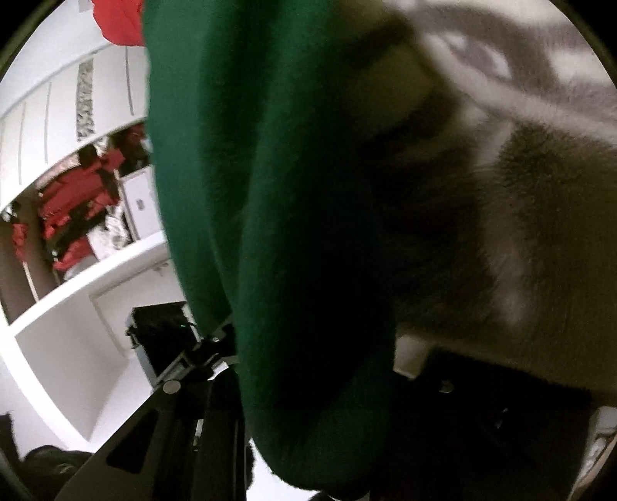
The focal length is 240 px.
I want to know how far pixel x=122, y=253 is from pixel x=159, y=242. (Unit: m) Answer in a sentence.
It comes to 0.34 metres.
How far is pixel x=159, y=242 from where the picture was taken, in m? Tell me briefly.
1.58 metres or so.
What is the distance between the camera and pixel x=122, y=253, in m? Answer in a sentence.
I'd estimate 1.45 metres.
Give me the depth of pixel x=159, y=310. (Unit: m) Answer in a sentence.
Its depth is about 0.20 metres.
